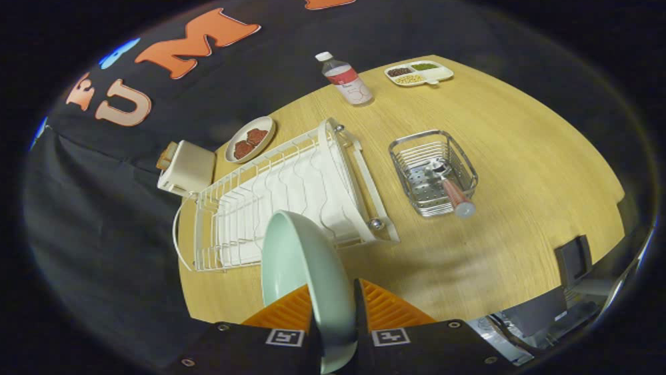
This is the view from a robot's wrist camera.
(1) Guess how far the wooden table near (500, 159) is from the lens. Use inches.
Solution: 10.4
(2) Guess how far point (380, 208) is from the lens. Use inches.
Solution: 12.7
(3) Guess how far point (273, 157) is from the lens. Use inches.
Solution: 20.2
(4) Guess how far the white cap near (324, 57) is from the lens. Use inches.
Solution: 14.1
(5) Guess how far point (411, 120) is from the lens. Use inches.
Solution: 14.9
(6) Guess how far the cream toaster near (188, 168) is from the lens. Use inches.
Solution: 23.1
